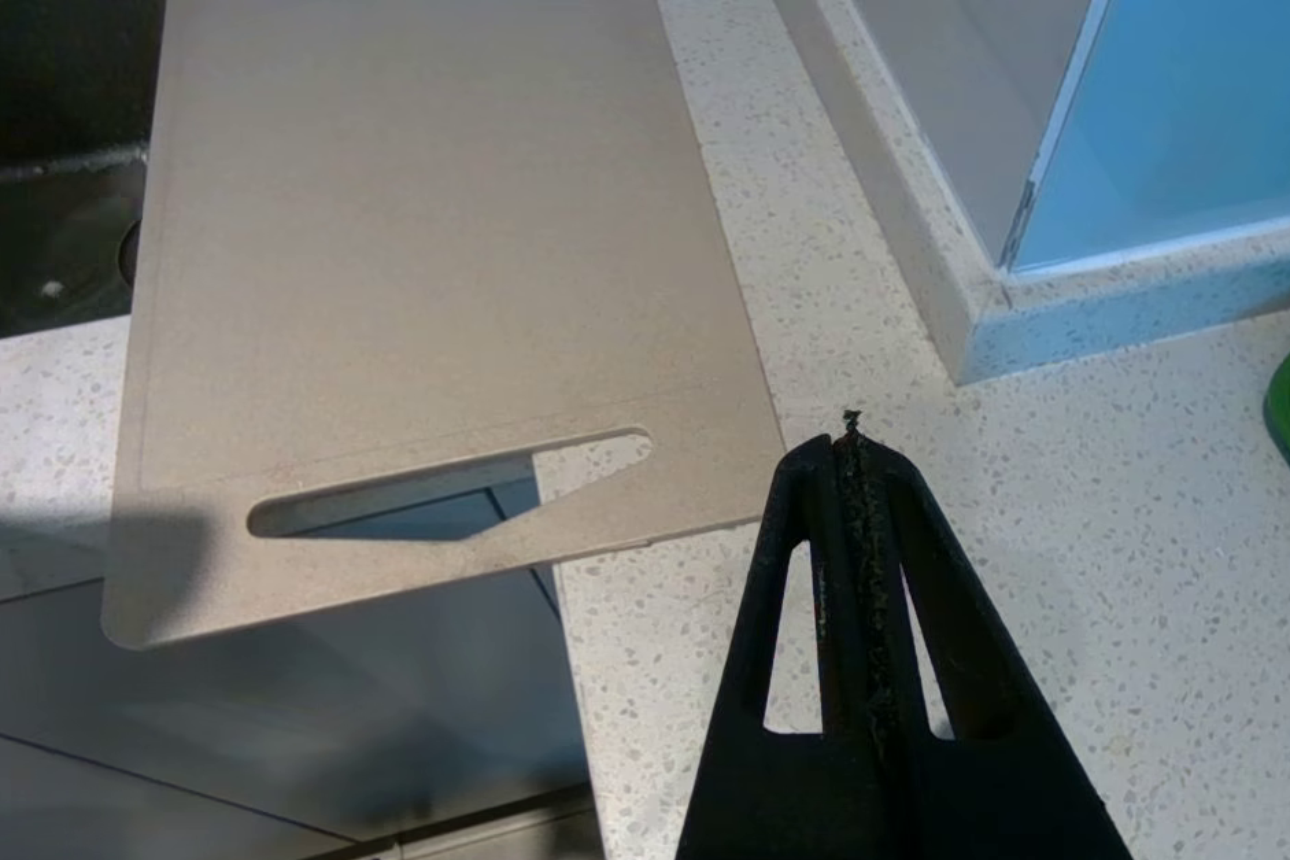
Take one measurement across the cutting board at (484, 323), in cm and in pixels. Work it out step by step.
Real span ≈ 26.5 cm
Edge pixels: (132, 323), (747, 323)
Span in the image = 747 − 132 = 615 px
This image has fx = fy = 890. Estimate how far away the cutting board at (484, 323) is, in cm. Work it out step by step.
Depth = focal length × real span ÷ span in the image = 890 × 26.5 ÷ 615 = 38.3 cm
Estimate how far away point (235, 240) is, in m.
0.399
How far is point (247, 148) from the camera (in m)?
0.426
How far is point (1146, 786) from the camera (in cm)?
27.8
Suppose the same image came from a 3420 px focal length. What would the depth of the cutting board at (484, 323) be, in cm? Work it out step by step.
Depth = focal length × real span ÷ span in the image = 3420 × 26.5 ÷ 615 = 147.4 cm
